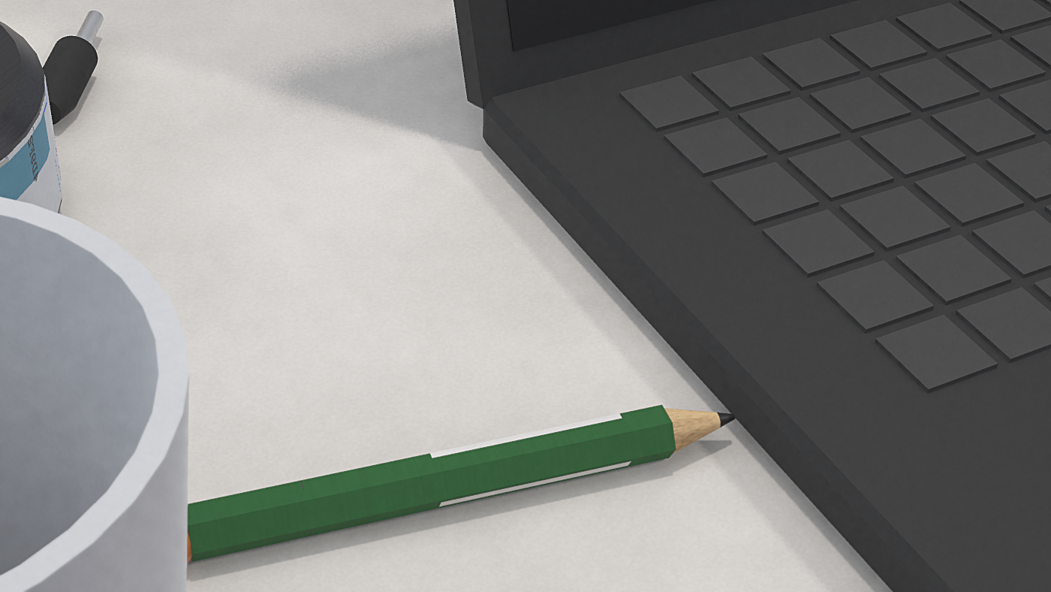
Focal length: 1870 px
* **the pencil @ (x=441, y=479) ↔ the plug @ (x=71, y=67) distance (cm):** 15.7
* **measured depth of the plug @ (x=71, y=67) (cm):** 42.4
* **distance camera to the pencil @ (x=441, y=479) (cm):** 32.4
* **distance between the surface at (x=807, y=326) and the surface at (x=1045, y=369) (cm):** 4.4
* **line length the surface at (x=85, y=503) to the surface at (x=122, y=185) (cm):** 18.9
